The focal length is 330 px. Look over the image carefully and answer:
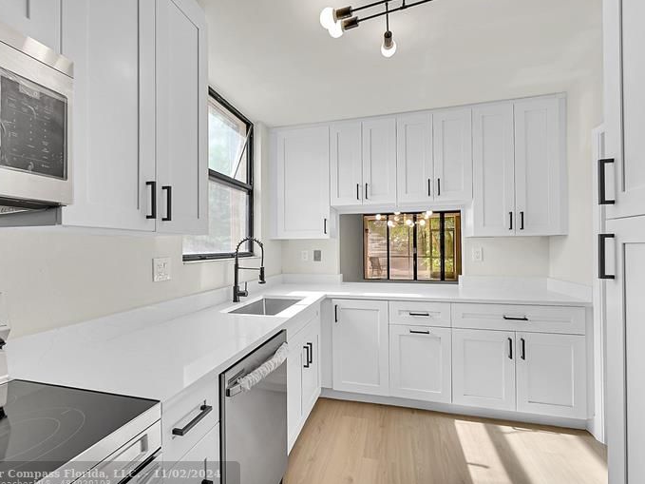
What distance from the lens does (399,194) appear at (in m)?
2.91

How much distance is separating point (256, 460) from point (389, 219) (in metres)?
2.43

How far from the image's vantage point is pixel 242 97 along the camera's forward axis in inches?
99.9

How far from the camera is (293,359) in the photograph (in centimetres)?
196

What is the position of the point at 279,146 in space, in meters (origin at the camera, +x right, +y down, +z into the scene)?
(-0.42, -0.91, 3.19)

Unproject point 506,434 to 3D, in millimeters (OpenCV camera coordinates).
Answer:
(1241, 1297, 2275)

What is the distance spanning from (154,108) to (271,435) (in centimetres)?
149

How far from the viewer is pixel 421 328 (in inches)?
101

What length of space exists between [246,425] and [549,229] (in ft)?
8.53

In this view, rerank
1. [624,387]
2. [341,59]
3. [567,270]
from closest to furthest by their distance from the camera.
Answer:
[624,387]
[341,59]
[567,270]

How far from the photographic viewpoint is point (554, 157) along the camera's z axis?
2.64 metres

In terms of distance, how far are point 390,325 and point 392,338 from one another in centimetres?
10

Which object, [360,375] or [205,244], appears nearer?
[205,244]

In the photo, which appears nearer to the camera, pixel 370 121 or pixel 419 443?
pixel 419 443

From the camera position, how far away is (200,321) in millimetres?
1707

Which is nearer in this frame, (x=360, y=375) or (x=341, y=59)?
(x=341, y=59)

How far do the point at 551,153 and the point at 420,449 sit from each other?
2368 millimetres

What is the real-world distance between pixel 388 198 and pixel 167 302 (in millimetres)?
1961

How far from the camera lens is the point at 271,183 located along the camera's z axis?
10.5ft

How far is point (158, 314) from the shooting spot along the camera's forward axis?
1664 mm

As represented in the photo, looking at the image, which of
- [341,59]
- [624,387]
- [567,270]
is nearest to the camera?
[624,387]

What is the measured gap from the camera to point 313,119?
9.91 ft

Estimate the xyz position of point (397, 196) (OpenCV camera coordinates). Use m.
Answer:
(0.65, -0.39, 2.91)
